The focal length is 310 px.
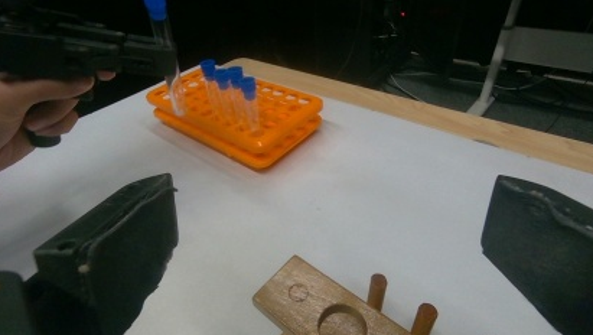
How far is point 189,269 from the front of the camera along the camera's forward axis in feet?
0.91

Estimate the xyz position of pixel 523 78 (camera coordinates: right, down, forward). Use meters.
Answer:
(1.284, -0.504, 1.765)

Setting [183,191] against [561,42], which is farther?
[561,42]

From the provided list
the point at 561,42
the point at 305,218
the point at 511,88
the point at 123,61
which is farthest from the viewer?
the point at 511,88

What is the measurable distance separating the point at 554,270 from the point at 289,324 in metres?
0.12

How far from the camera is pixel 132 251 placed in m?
0.07

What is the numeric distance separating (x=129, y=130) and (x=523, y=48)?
1645mm

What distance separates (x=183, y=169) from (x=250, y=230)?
0.456ft

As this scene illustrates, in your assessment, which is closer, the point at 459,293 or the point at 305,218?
the point at 459,293

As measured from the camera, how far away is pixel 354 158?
382 millimetres

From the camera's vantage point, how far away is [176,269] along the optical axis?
279 millimetres

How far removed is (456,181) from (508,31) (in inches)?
55.51

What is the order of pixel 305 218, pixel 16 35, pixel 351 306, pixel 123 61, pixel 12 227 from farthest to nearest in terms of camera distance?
pixel 12 227, pixel 305 218, pixel 123 61, pixel 16 35, pixel 351 306

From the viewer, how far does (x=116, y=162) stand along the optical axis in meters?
0.41

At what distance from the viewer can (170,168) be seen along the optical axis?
39.6cm

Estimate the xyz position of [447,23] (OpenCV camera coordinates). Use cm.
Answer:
(74.8, -71.0, 154.0)

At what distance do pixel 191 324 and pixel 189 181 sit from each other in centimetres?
17.5

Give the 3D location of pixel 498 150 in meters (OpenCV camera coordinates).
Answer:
(0.239, -0.020, 0.369)

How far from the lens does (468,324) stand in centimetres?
22.4

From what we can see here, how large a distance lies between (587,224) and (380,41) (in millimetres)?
1890

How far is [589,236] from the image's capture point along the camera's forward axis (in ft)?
0.20

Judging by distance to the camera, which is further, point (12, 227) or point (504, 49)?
point (504, 49)

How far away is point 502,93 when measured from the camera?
5.564 ft
